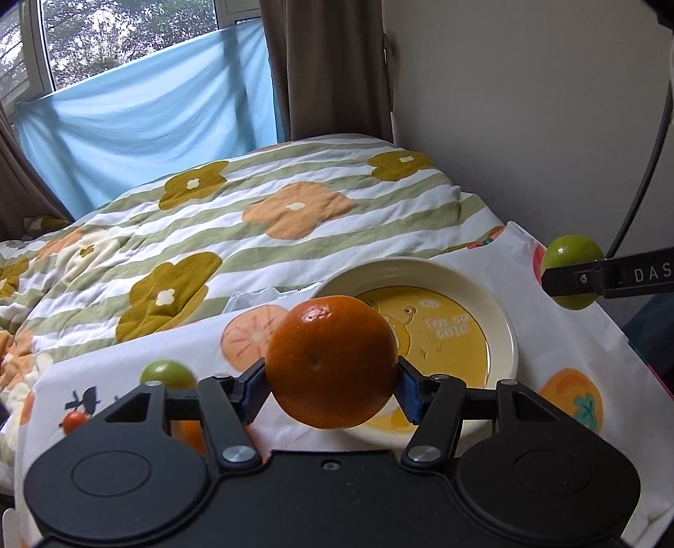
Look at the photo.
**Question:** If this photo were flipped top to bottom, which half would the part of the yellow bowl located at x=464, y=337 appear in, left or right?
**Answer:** Right.

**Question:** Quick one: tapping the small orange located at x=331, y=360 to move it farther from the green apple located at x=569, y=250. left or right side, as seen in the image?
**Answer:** Right.

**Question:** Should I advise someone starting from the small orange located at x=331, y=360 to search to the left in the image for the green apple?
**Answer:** No.

